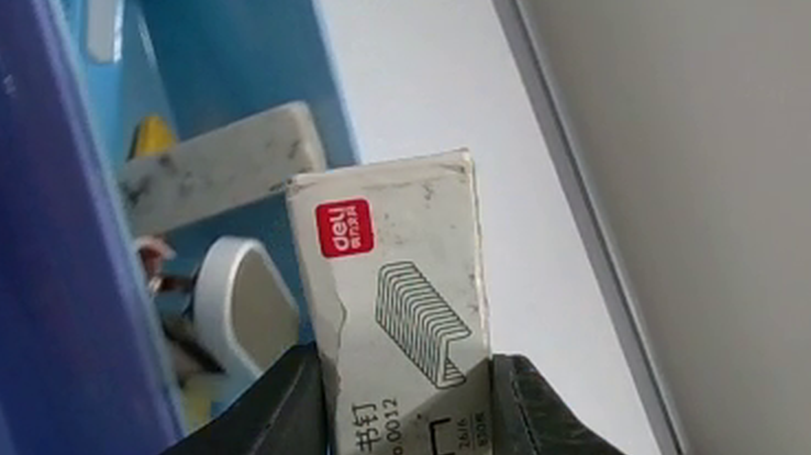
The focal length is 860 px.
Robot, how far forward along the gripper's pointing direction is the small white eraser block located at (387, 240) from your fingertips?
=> 0.6 centimeters.
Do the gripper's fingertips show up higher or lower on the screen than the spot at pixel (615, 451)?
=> Higher.
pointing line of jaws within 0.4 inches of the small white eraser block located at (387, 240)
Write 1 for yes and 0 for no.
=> 0
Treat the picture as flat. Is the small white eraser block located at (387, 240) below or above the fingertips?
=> Above.
